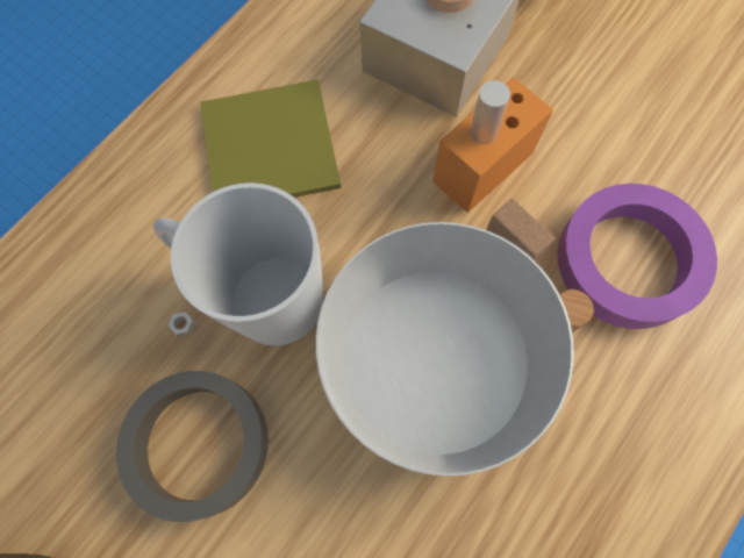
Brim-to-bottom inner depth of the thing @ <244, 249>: 106 mm
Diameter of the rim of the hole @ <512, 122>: 10 mm
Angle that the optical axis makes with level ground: 72 degrees
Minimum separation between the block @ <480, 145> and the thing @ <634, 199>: 61 mm
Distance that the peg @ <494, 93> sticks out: 46 mm
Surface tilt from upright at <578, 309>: 90 degrees
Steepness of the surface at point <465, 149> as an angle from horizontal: 0 degrees
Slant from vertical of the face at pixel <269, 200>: 3 degrees
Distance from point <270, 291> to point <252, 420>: 101 mm
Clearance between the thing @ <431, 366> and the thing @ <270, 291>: 7 mm
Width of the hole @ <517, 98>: 10 mm
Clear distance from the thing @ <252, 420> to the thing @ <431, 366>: 55 mm
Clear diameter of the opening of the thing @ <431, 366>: 161 mm
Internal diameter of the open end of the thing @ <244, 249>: 83 mm
